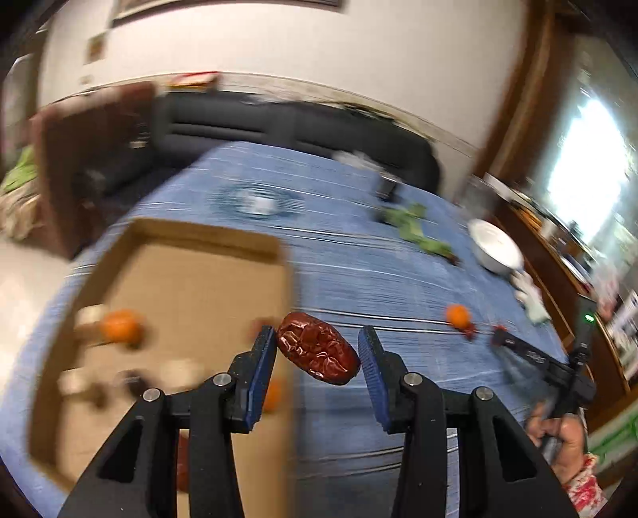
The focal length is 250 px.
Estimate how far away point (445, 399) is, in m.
0.07
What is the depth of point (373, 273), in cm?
33.3
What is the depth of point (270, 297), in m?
0.26
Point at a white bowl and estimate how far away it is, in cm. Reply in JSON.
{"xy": [495, 249], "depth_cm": 48.9}
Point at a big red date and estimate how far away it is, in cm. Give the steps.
Position in the image: (306, 340)
Endpoints: (304, 370), (333, 326)
Size in pixels = √((333 − 304)² + (370 − 326)²) = 53 px
Actual size ≈ 2.5 cm
Distance from the camera = focal length × actual size / size in pixels = 250 × 2.5 / 53 = 11.8 cm
